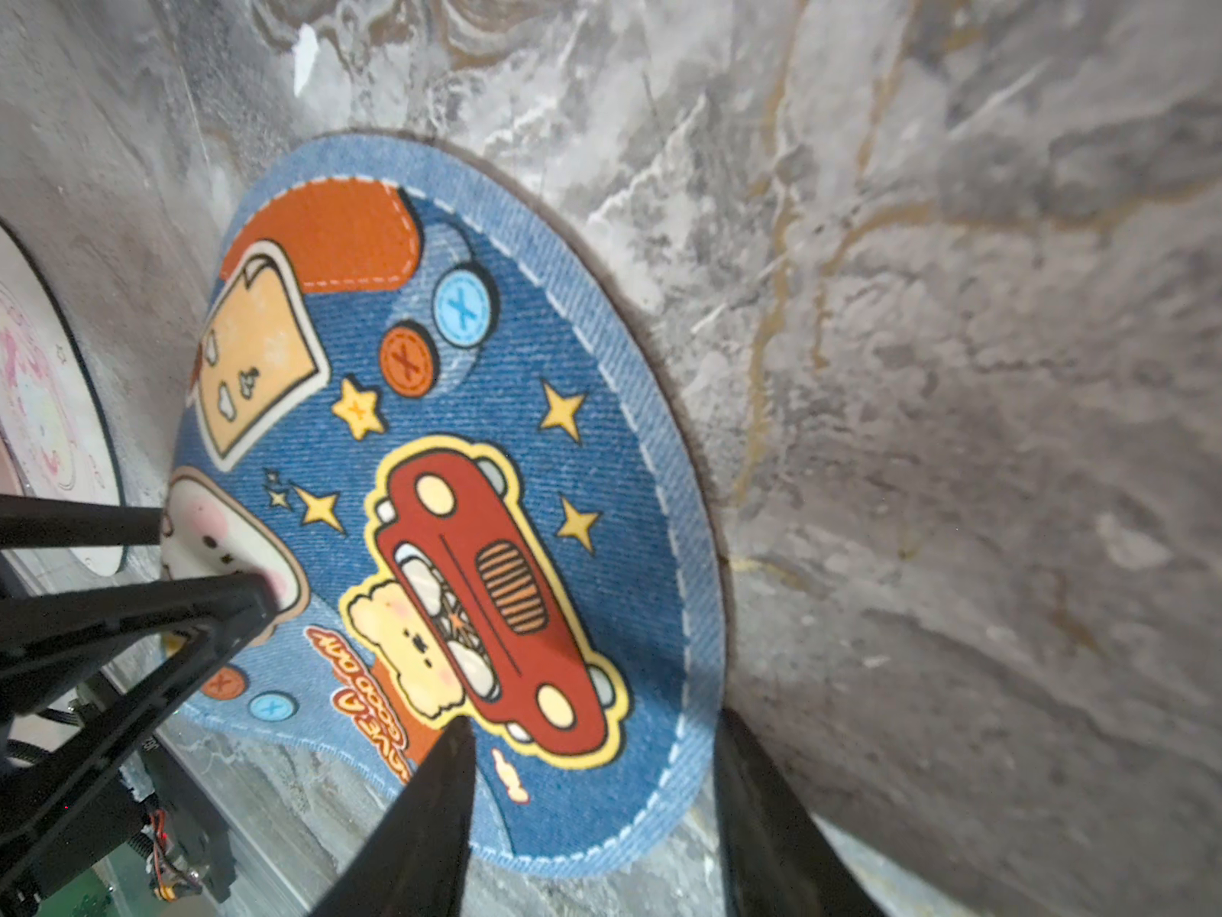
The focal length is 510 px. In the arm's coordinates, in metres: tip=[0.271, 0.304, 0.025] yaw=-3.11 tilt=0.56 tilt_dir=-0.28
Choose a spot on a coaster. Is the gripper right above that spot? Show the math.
Coaster: pixel (436, 456)
Where the gripper would land: (629, 710)
Error right in the picture ~ -0.045 m
Error up in the picture ~ 0.043 m
Picture right, in the arm's axes = (cos(yaw), sin(yaw)) = (cos(-3.11), sin(-3.11)) = (-1.000, -0.032)
Picture up, in the arm's axes = (-sin(yaw), cos(yaw)) = (0.032, -1.000)
Move = error right * picture right + error up * picture up = -0.045 * (-1.000, -0.032) + 0.043 * (0.032, -1.000) = (0.046, -0.042) m
Goal = tip + move = (0.271, 0.304) + (0.046, -0.042) = (0.317, 0.262) m
Distance to move = sqrt(0.046**2 + (-0.042)**2) = 0.062 m
Lined up (within 0.02 m)? 0.062 >= 0.02, so no
